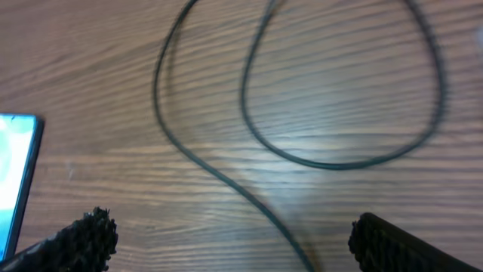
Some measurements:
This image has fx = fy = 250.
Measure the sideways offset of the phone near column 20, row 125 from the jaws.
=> My estimate is 24.6 centimeters left.
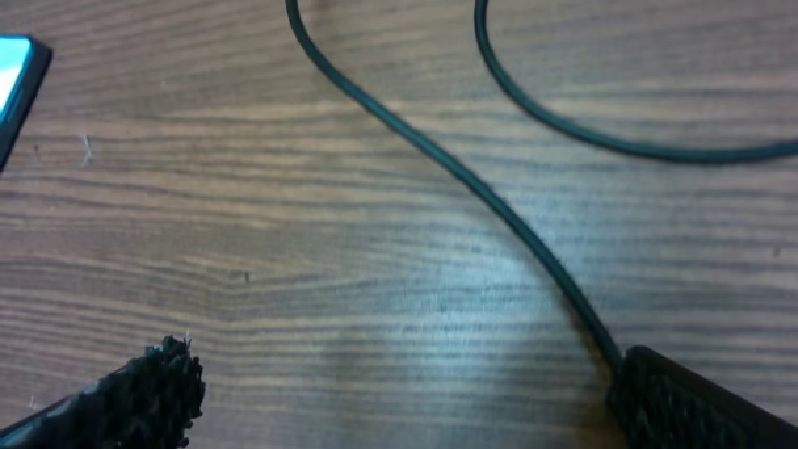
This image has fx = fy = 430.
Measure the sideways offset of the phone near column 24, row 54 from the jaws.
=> My estimate is 20.6 centimeters left.
